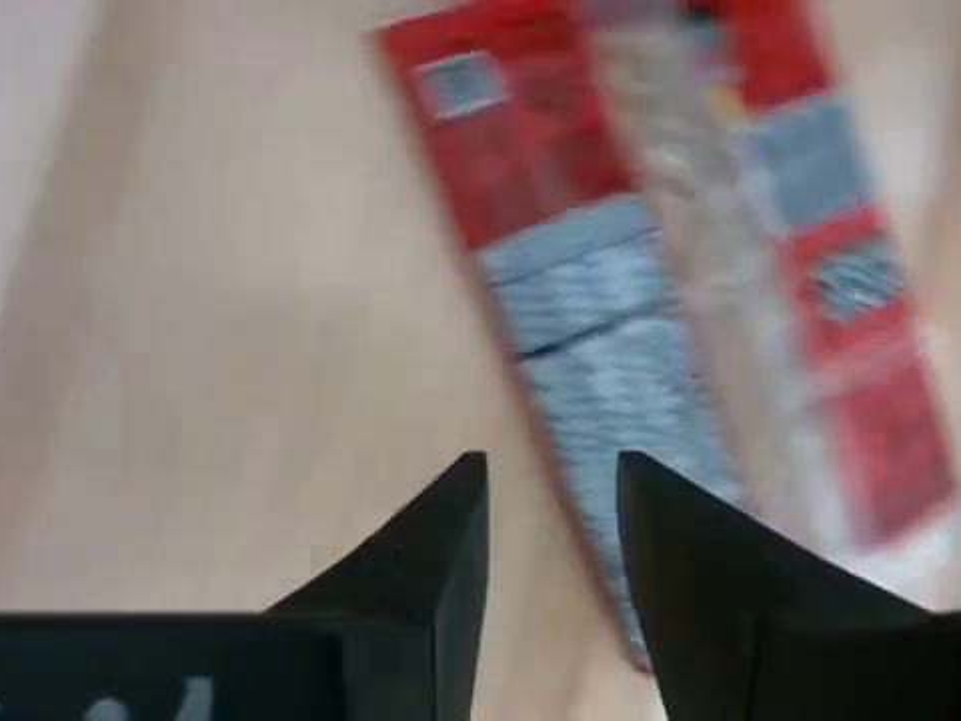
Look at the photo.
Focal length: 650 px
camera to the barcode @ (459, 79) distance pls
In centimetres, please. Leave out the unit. 14.0
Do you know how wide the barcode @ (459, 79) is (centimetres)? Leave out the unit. 1.6
